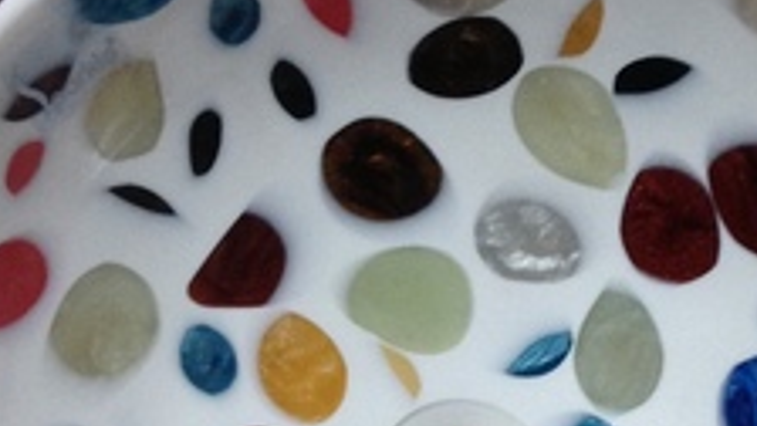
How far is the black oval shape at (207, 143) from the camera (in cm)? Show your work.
Edges: (208, 108), (201, 177)
Actual span ≈ 2.4 cm
Span in the image = √((208 - 201)² + (177 - 108)²) = 69 px
Focal length ≈ 2150 px
Depth = focal length · actual span / span in the image = 2150 · 2.4 / 69 = 74.8 cm
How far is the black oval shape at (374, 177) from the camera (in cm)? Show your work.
Edges: (321, 171), (443, 171)
Actual span ≈ 4.4 cm
Span in the image = 443 - 321 = 122 px
Depth = focal length · actual span / span in the image = 2150 · 4.4 / 122 = 77.5 cm
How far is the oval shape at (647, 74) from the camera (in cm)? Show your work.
Edges: (613, 87), (691, 64)
Actual span ≈ 2.8 cm
Span in the image = √((691 - 613)² + (87 - 64)²) = 81 px
Depth = focal length · actual span / span in the image = 2150 · 2.8 / 81 = 74.3 cm
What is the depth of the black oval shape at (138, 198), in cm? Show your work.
Edges: (108, 188), (177, 213)
Actual span ≈ 2.5 cm
Span in the image = √((177 - 108)² + (213 - 188)²) = 73 px
Depth = focal length · actual span / span in the image = 2150 · 2.5 / 73 = 73.6 cm
